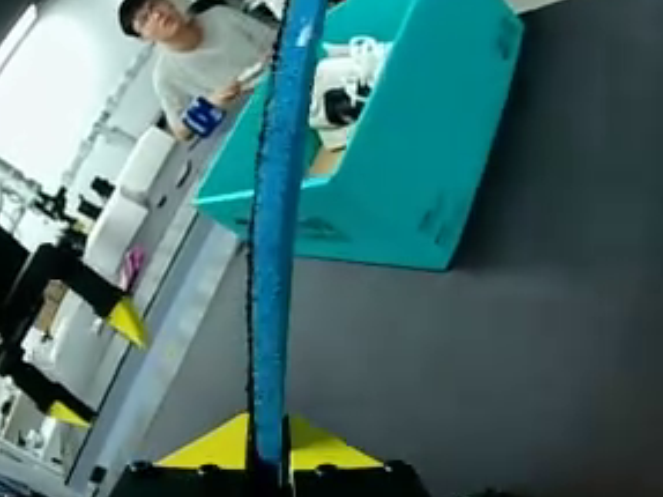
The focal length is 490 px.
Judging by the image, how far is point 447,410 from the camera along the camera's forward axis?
339mm

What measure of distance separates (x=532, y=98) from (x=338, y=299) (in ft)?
0.947

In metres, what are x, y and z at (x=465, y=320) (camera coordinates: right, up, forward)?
(0.106, -0.056, 0.370)

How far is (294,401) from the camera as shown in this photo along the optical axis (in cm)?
48.8

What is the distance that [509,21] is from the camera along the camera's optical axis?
458 mm

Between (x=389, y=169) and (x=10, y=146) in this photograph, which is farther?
(x=10, y=146)

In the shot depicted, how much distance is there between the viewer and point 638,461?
0.690ft

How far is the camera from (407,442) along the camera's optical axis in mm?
350

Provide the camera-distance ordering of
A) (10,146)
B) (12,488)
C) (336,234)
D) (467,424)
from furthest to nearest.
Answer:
(10,146) > (12,488) > (336,234) > (467,424)

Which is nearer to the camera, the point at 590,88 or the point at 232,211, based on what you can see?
the point at 590,88

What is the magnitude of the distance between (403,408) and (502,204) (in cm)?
18.7

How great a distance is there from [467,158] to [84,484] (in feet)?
3.943

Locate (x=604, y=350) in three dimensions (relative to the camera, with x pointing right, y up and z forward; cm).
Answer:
(17.1, -6.3, 26.4)

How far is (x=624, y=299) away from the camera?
0.879 feet

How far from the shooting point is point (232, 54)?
1.905 m

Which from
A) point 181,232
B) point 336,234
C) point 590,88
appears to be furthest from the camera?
point 181,232

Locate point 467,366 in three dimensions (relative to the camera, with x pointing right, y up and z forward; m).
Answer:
(0.103, -0.087, 0.345)

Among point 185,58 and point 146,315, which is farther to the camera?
point 185,58

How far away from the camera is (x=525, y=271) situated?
13.60 inches

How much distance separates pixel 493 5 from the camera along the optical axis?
1.455 feet

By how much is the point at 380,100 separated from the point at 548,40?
0.227 metres

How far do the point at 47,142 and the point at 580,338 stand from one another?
4.659 m

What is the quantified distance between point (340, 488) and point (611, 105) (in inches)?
15.05
